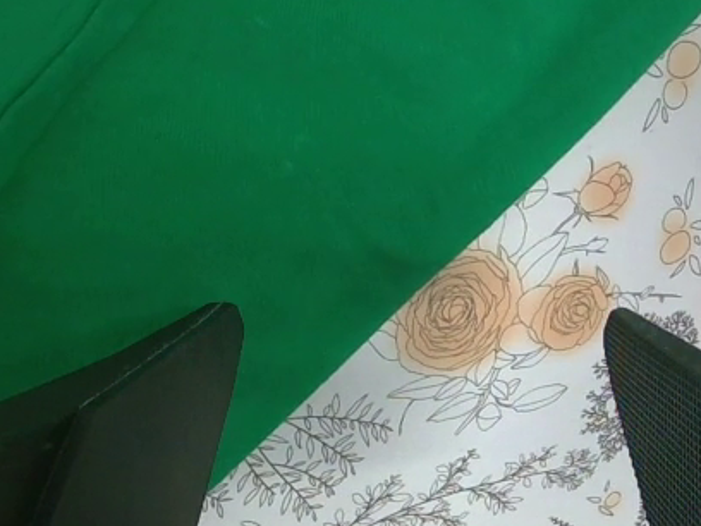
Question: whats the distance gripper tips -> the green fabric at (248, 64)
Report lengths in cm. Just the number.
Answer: 6.5

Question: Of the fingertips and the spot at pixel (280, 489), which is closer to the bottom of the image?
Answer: The spot at pixel (280, 489)

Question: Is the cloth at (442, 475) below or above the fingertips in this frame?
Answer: Below

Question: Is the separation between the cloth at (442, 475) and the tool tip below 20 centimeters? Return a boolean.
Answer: True

